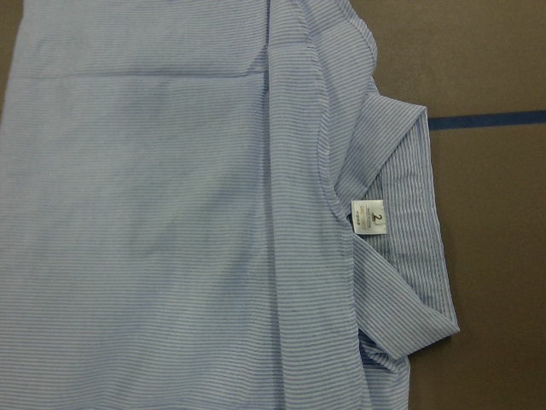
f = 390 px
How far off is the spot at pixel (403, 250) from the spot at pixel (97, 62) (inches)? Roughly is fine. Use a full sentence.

The 3D distance between the spot at pixel (97, 62) and the spot at pixel (403, 250) comes to 12 inches.

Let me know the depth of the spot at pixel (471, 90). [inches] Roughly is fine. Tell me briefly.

The depth of the spot at pixel (471, 90) is 12 inches.

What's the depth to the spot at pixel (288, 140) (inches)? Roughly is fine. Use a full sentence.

The range from the camera to the spot at pixel (288, 140) is 12 inches.

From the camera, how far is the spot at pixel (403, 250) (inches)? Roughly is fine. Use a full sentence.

The camera is separated from the spot at pixel (403, 250) by 11 inches.

